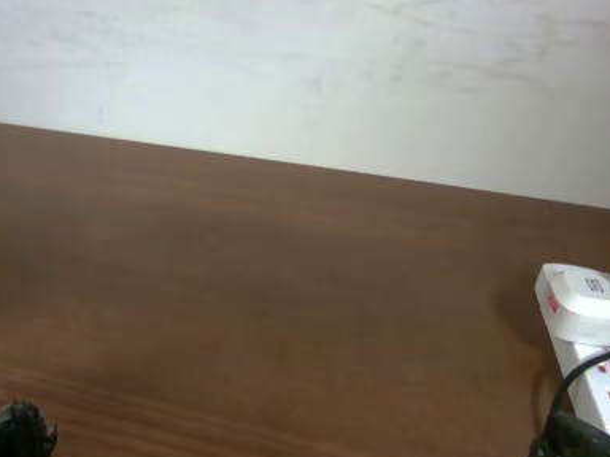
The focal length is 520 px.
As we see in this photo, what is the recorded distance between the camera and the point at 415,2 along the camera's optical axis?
21.61 inches

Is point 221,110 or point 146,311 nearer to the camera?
point 146,311

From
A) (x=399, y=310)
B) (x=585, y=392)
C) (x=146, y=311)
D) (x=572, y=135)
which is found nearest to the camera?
(x=585, y=392)

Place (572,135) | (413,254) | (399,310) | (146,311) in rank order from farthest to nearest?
(572,135), (413,254), (399,310), (146,311)

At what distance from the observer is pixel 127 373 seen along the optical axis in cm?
32.2

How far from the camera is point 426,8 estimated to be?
1.804ft

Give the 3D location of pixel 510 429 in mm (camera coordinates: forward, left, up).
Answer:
(311, -125, -122)

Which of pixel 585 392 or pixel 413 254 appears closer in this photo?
pixel 585 392

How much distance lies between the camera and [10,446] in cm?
8.2

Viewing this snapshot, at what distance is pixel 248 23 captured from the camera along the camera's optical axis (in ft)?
1.902

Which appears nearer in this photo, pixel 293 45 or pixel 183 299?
pixel 183 299

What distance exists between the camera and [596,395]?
30.2 centimetres

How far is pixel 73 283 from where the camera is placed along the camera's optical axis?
39.7cm

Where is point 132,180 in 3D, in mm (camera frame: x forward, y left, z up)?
(565, 190, 53)

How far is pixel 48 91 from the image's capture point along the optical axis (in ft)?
2.135

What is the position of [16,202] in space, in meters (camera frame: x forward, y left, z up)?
(0.500, 0.283, 0.026)

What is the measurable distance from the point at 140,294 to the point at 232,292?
0.070m

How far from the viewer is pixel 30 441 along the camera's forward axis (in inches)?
3.46

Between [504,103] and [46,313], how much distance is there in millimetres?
503

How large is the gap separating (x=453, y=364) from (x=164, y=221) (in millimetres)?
293

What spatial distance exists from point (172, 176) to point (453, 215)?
31.4 centimetres

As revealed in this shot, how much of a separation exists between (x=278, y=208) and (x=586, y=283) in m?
0.294

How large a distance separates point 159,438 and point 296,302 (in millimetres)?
153
